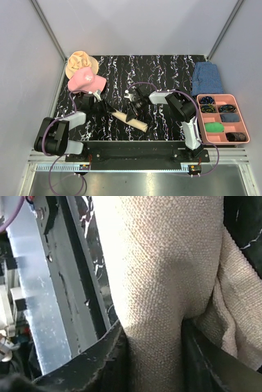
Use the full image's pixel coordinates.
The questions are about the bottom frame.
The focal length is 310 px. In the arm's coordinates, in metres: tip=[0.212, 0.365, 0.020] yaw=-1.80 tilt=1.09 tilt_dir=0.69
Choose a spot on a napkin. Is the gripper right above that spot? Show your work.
Napkin: pixel (151, 210)
Going straight down, the gripper lands at: (183, 316)
Offset right in the picture ≈ 0.027 m (measured in the arm's xy plane; from this camera angle, the point appears left of the landing spot)
Offset up in the picture ≈ 0.057 m
Picture right, in the arm's axes = (cos(yaw), sin(yaw)) = (cos(-1.80), sin(-1.80)) = (-0.227, -0.974)
Picture up, in the arm's axes = (-sin(yaw), cos(yaw)) = (0.974, -0.227)
Move = offset right · picture right + offset up · picture up = 0.027 · (-0.227, -0.974) + 0.057 · (0.974, -0.227) = (0.049, -0.039) m
Goal = tip + move = (0.212, 0.365) + (0.049, -0.039) = (0.261, 0.326) m
Distance to move = √(0.049² + (-0.039)²) = 0.063 m
Lined up (within 0.02 m)? 0.063 ≥ 0.02, so no
